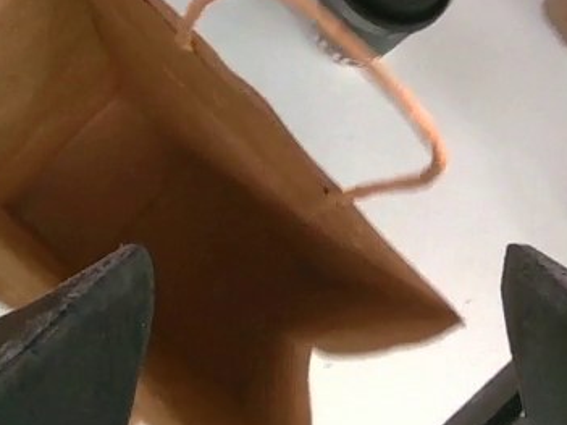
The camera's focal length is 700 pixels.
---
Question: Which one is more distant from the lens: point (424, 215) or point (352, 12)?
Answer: Point (424, 215)

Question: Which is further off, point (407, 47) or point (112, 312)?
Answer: Point (407, 47)

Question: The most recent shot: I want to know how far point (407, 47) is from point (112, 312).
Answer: 47.7 centimeters

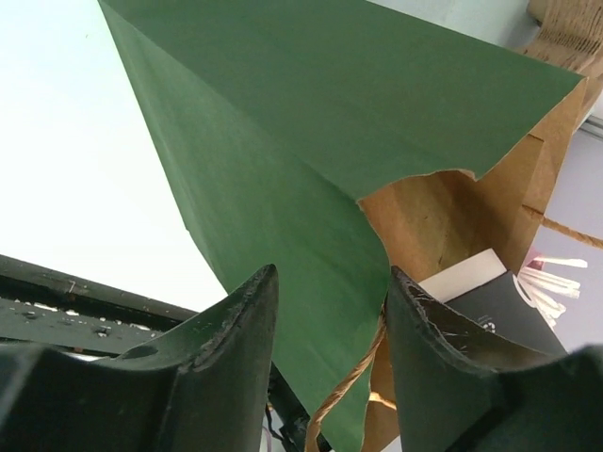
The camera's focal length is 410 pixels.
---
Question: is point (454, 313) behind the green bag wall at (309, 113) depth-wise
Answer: No

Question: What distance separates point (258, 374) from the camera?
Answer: 11.3 centimeters

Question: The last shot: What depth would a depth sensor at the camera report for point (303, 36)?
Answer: 17.8 centimeters

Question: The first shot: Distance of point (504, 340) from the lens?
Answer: 52.9 centimeters

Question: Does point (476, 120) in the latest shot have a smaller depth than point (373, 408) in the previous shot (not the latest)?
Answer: Yes

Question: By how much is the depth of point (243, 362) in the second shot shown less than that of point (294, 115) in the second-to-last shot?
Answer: 43.3 centimeters

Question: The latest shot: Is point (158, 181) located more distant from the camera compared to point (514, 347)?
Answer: Yes

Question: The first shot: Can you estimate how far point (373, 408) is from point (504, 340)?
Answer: 11.6 centimeters

